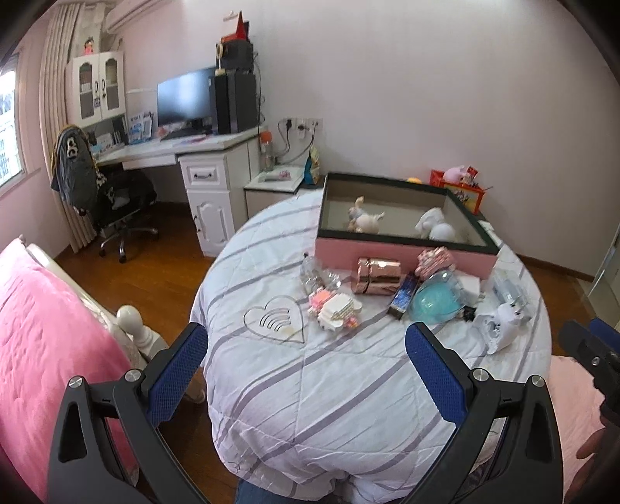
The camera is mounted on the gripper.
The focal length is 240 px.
What's the camera depth reading for the point at (459, 285)? (Unit: centimeters) A rough figure will do. Tell me briefly. Its depth is about 27 centimetres.
distance camera the point at (333, 432)
(Unit: centimeters) A rough figure will do. Tell me briefly. Around 16 centimetres.
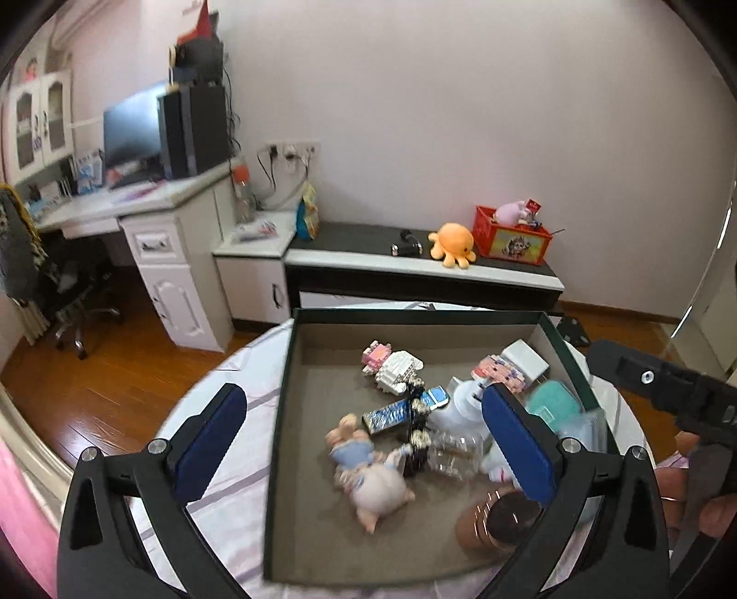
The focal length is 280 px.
What's the camera depth reading for the point at (417, 193)? (Unit: centimeters) A rough figure will do. Tell me briefly. Its depth is about 120 centimetres.
distance camera the point at (365, 121)
(Unit: centimeters) A rough figure will do. Tell me briefly. Around 101 centimetres.
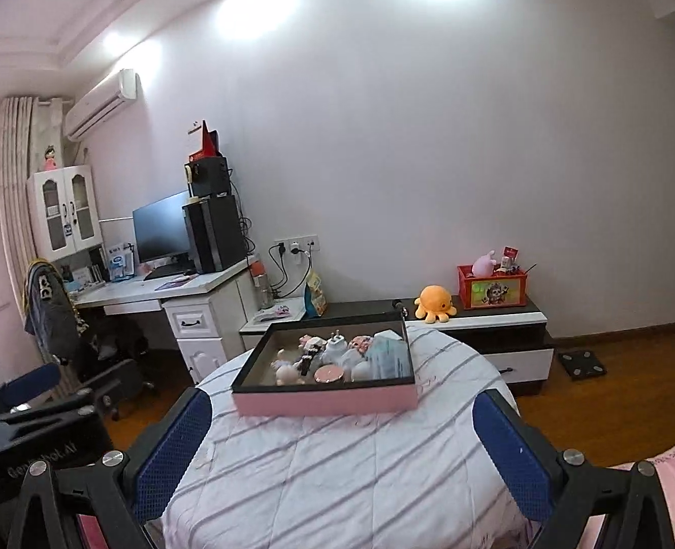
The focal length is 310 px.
What's the camera depth reading for the point at (331, 270)? (Unit: centimeters) A rough figure will do. Tell me briefly. Its depth is about 173 centimetres.
distance camera the point at (458, 76)
(Unit: centimeters) A rough figure will do. Tell me briefly. Around 131 centimetres.
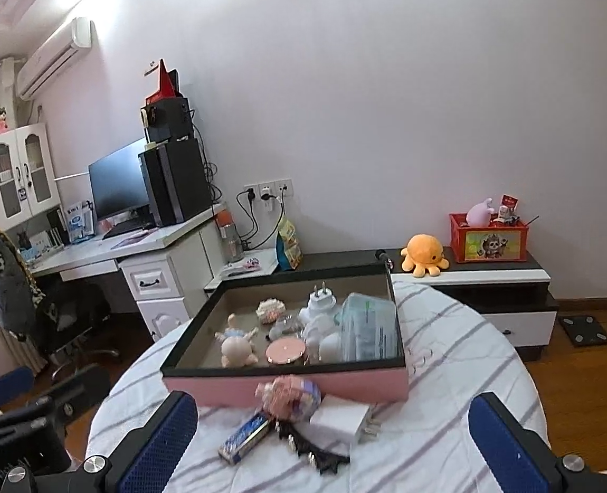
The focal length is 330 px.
What's the camera depth reading for the point at (266, 226)? (Unit: centimeters) A rough figure will do. Tell me briefly. Its depth is about 166 centimetres.
distance camera the point at (56, 342)
(Unit: centimeters) A rough figure will do. Tell me briefly. Around 139 centimetres.
